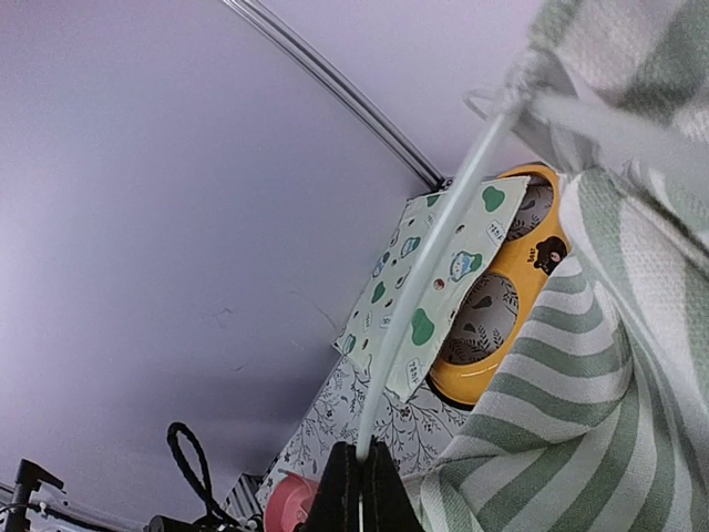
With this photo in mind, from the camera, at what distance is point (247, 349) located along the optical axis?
0.646 meters

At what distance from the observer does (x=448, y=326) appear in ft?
1.404

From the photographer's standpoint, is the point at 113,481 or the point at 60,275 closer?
the point at 60,275

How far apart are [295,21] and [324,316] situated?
1.762ft

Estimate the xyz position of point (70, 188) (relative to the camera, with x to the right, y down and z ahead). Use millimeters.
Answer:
(-439, -115, 457)

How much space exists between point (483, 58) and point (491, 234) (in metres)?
0.231

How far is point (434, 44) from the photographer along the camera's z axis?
44.6 centimetres

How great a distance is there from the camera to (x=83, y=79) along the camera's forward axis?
43.5cm

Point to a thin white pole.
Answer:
(413, 285)

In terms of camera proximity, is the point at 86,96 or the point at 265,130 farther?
the point at 265,130

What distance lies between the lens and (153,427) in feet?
1.869

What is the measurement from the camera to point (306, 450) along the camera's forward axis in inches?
23.08

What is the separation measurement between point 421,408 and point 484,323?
14.1 centimetres

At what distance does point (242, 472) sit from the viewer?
668 millimetres

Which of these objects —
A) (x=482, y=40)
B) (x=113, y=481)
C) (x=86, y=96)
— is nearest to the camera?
(x=482, y=40)

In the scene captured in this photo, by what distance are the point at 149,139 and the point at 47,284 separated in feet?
0.932

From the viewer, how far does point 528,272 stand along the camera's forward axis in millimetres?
414

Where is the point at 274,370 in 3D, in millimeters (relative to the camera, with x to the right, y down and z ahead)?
(-153, 200, 676)
